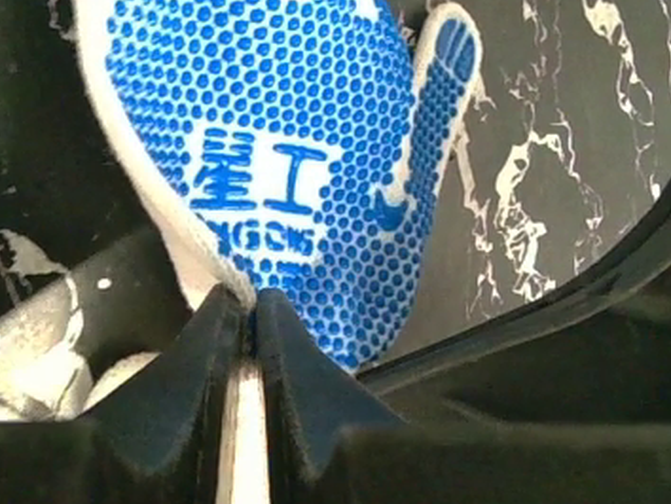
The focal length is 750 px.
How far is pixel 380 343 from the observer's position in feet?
0.651

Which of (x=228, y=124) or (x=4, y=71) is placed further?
(x=228, y=124)

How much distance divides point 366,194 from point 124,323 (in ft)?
0.223

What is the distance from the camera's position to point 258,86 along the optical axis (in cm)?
16.4

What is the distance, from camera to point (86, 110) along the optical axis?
0.485 feet

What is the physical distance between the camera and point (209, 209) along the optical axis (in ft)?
0.529

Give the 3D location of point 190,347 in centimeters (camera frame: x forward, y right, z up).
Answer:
(10.6, -2.1, -1.4)

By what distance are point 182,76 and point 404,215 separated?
0.073 meters

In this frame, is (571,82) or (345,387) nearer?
(345,387)

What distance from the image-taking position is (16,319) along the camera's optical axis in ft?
0.478

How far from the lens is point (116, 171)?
0.511ft

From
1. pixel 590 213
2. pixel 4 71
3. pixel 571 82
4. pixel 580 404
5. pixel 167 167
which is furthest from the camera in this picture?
pixel 590 213

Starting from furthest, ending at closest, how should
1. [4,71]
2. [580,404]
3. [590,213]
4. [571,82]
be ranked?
1. [590,213]
2. [571,82]
3. [580,404]
4. [4,71]

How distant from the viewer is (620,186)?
0.331m

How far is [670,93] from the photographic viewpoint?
0.351 m

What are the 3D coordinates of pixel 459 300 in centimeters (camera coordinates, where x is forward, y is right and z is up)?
(25.9, 4.1, -1.6)

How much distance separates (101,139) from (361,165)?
0.215 ft

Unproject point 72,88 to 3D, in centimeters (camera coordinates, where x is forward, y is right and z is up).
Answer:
(14.5, -5.3, 3.3)

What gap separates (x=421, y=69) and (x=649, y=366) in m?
0.094

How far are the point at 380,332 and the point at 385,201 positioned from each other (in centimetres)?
3.4

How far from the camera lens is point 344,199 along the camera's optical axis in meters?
0.185

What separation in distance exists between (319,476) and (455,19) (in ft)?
0.645

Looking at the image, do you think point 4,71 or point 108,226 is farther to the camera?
point 108,226
